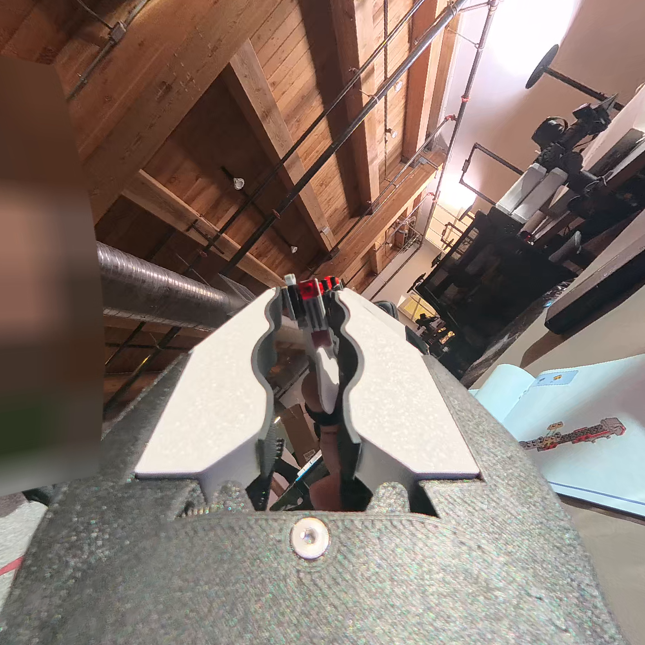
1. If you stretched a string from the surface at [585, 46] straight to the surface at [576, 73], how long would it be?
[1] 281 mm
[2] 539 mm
1
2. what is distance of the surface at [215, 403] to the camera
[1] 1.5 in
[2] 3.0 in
2
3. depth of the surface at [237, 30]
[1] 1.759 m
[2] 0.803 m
1
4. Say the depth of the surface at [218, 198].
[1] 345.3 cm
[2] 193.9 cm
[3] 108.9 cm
1
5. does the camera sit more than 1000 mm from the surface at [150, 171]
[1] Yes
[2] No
1
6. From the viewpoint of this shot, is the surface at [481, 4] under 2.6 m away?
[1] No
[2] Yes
1
